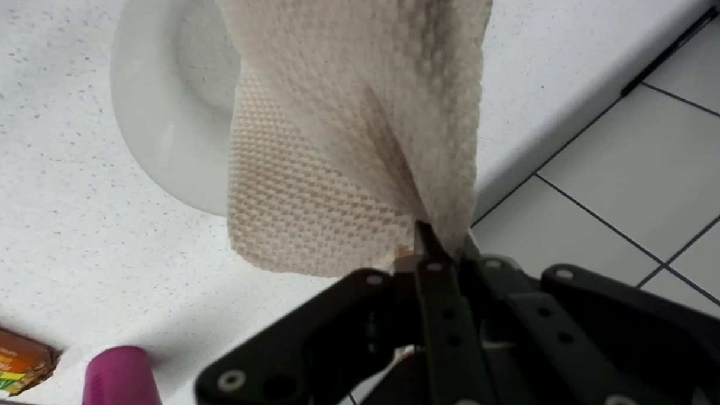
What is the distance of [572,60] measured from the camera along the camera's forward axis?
1.678 feet

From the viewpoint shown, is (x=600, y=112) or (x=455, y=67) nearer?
(x=455, y=67)

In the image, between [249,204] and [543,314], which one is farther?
[249,204]

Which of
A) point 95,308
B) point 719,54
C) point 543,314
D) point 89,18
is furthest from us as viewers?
point 719,54

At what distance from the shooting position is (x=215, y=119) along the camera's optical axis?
1.115 ft

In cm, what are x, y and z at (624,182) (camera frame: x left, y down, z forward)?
(-33.4, -2.5, 54.8)

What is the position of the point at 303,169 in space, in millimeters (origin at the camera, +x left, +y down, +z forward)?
(25, -14, 188)

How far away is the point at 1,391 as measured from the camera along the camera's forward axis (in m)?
0.415

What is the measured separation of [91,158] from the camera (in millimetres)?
324

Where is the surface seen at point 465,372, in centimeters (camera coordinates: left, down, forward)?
(-1.9, 3.1, 7.8)

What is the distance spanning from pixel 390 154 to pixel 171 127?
22.4 cm

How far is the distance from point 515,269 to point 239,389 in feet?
0.272

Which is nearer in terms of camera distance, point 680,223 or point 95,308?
point 95,308

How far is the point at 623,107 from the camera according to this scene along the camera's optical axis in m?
0.599

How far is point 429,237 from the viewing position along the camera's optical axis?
0.149m

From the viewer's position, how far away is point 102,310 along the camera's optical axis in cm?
41.4

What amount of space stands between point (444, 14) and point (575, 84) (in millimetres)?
487

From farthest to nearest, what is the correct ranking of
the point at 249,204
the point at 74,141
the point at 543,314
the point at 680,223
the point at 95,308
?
the point at 680,223 > the point at 95,308 > the point at 74,141 > the point at 249,204 > the point at 543,314

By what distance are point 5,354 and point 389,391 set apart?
0.428 metres

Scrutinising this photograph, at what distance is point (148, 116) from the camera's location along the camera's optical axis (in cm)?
30.0

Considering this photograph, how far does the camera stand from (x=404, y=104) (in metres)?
0.137

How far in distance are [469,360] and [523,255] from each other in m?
0.525
